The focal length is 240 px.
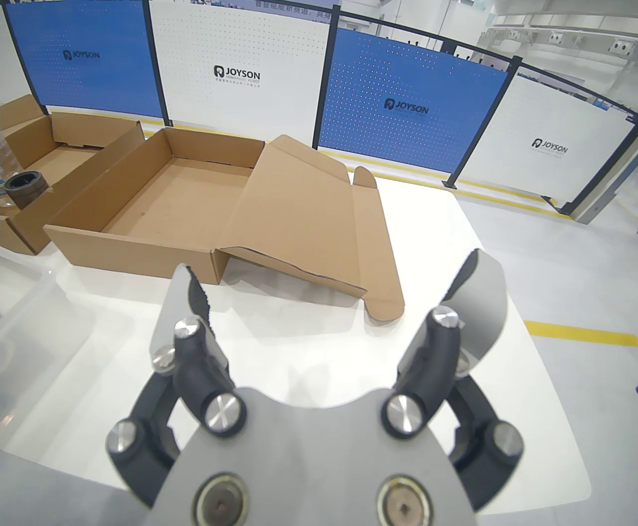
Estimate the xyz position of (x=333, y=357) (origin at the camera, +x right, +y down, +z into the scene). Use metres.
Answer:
(0.018, 0.123, 0.279)

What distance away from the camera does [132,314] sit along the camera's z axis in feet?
0.899

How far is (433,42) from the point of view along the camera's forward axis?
1.866 metres

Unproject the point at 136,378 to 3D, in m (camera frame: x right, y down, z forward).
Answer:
(-0.185, 0.128, 0.231)

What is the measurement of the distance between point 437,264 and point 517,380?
0.196 m

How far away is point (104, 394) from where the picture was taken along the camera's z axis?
21.6 centimetres

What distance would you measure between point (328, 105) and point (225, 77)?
3.063ft

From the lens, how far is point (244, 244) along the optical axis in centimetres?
29.5

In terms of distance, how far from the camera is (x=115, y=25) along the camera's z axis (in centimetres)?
174.5

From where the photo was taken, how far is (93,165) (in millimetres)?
374

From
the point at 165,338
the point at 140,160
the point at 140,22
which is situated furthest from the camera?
the point at 140,22

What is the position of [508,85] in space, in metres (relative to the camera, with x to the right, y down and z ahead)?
(1.524, -1.347, 1.793)

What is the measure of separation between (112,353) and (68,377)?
0.045m

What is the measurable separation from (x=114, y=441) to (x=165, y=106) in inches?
117.07

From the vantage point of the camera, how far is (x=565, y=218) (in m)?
2.270

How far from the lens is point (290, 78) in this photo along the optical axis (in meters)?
1.984

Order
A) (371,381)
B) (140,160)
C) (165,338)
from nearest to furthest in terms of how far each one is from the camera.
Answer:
(165,338)
(371,381)
(140,160)

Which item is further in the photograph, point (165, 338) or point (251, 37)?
point (251, 37)

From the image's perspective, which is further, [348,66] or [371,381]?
[348,66]

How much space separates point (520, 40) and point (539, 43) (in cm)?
18.7

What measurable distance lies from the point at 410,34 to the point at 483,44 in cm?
98.6

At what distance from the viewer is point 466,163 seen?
2287 millimetres

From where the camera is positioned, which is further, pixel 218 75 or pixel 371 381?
pixel 218 75
